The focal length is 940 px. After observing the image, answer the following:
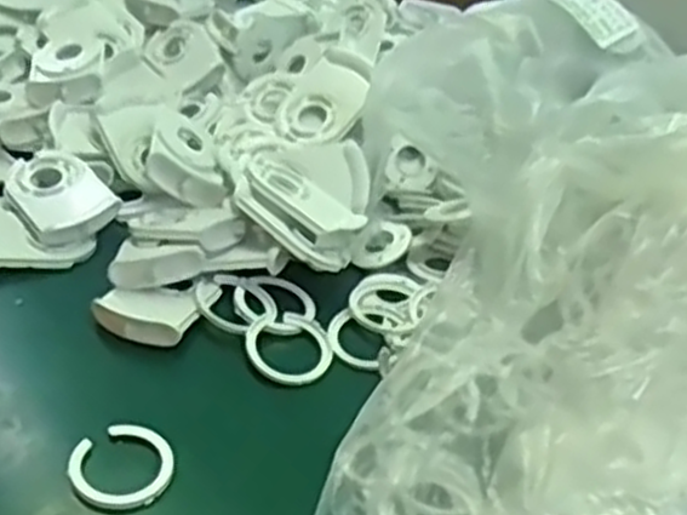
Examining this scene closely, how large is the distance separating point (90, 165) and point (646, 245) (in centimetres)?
38.9

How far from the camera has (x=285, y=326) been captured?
57.3cm

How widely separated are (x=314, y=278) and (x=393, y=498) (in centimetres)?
22.9

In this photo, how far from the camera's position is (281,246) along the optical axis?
1.965ft

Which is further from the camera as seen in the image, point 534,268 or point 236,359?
point 236,359

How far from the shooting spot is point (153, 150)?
643 mm

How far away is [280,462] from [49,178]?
0.28 metres

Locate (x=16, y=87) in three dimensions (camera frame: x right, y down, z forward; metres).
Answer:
(-0.261, -0.136, 0.748)

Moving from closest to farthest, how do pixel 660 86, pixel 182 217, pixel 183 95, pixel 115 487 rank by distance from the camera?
pixel 115 487 < pixel 660 86 < pixel 182 217 < pixel 183 95

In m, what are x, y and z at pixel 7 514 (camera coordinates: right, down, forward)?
(-0.160, 0.123, 0.445)

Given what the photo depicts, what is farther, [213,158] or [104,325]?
[213,158]

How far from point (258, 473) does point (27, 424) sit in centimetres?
12.7

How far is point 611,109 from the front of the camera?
525 millimetres

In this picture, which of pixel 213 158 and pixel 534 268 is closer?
pixel 534 268

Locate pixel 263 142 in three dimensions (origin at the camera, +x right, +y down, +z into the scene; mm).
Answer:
(-58, -84, 685)

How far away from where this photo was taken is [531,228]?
1.539 ft

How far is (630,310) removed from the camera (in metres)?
0.48

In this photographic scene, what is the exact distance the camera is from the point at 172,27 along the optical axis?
81.2 cm

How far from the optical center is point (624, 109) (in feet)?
1.72

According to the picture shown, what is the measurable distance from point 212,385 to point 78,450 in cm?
8.9

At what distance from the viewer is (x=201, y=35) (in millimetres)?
789

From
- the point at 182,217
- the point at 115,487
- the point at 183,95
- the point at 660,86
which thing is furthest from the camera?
the point at 183,95

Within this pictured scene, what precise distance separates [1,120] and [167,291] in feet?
0.75
